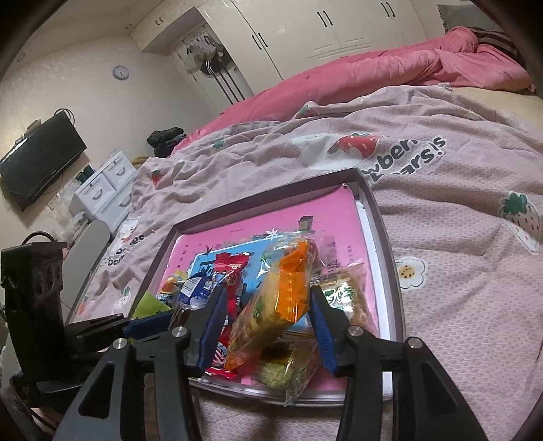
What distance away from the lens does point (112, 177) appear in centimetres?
117.7

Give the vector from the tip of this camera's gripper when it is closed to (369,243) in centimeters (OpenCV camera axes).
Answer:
(9.1, -3.1, 4.7)

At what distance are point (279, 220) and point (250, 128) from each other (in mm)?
411

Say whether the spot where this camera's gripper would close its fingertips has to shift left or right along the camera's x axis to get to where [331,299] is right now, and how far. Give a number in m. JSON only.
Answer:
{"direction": "right", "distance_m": 0.041}

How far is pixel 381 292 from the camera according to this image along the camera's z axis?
5.61 inches

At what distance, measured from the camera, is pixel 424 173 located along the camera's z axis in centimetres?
17.7

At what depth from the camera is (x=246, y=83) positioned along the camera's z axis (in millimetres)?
2465

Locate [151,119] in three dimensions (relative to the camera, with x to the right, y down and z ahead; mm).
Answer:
(-1382, -1383, 1873)

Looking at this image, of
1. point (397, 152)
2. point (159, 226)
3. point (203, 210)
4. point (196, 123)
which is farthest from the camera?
point (196, 123)

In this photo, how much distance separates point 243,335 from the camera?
0.386 ft

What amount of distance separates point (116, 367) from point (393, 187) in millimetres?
268

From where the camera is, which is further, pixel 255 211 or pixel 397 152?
pixel 255 211

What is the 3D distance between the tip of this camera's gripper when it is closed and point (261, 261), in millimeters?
100

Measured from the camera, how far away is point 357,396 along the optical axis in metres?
0.044

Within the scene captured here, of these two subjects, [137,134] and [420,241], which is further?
[137,134]

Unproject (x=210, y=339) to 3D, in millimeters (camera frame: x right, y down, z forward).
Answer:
(-25, 44, 80)

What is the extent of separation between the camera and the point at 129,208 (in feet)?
4.227

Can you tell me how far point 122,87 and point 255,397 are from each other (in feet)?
9.145

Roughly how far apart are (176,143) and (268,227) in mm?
2107

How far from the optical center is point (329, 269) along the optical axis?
0.180 metres

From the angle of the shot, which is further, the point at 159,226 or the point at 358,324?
the point at 159,226

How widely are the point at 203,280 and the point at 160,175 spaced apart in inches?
23.29

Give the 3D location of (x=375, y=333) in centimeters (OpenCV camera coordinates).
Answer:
(7.3, 6.6, 11.9)

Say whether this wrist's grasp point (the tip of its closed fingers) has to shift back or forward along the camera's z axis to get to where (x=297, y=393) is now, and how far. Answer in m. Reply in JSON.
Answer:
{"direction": "back", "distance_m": 0.029}

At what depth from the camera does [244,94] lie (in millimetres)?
2628

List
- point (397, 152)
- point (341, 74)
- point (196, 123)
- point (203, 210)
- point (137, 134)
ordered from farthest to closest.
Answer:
1. point (196, 123)
2. point (137, 134)
3. point (341, 74)
4. point (203, 210)
5. point (397, 152)

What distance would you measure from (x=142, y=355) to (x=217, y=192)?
0.362 metres
